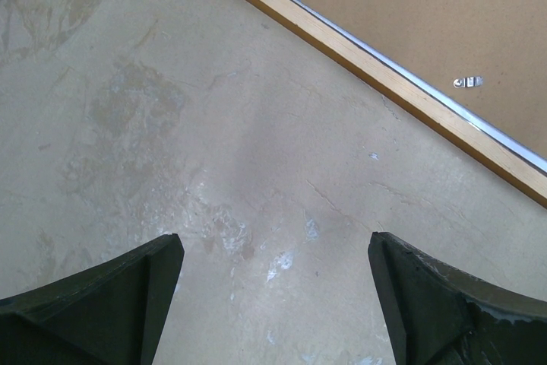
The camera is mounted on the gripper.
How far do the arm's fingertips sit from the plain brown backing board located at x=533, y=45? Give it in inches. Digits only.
11.9
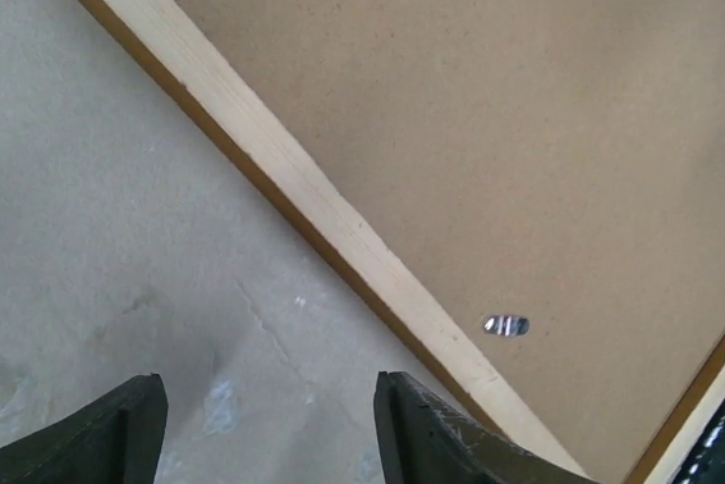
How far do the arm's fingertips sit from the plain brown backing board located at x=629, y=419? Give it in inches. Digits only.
8.0
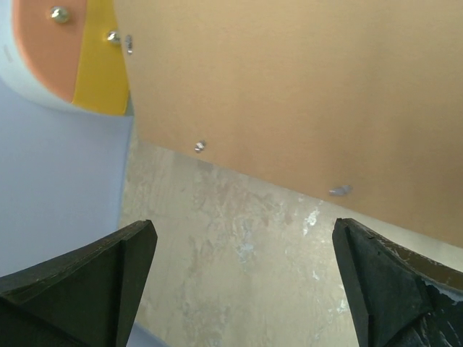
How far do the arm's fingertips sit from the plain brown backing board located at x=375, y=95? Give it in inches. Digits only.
6.2
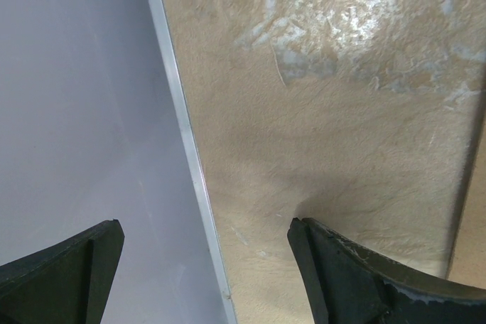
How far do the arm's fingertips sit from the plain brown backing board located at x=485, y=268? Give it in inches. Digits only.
4.5
